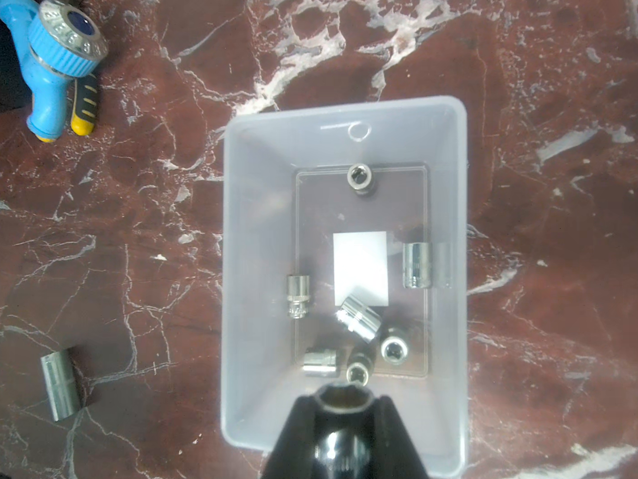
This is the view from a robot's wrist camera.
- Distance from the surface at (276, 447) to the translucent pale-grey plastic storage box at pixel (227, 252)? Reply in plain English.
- The translucent pale-grey plastic storage box at pixel (227, 252) and the surface at (276, 447) are 9.3 cm apart.
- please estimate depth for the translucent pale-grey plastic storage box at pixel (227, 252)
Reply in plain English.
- From the lens, the translucent pale-grey plastic storage box at pixel (227, 252) is about 14.9 cm away.
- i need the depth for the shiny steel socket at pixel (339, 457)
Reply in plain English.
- The distance from the camera to the shiny steel socket at pixel (339, 457) is 7.7 cm.
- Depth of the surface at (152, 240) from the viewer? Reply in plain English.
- The surface at (152, 240) is at a depth of 24.9 cm.
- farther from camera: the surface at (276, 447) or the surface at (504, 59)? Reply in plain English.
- Between the surface at (276, 447) and the surface at (504, 59), the greater distance from the camera belongs to the surface at (504, 59).
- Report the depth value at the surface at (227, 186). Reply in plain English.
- In camera coordinates, the surface at (227, 186) has a depth of 14.9 cm.
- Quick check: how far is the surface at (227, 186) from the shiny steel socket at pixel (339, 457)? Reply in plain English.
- Straight-line distance, the surface at (227, 186) to the shiny steel socket at pixel (339, 457): 11.5 cm.
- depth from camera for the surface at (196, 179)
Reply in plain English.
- From the viewpoint of this photo, the surface at (196, 179) is 23.9 cm away.
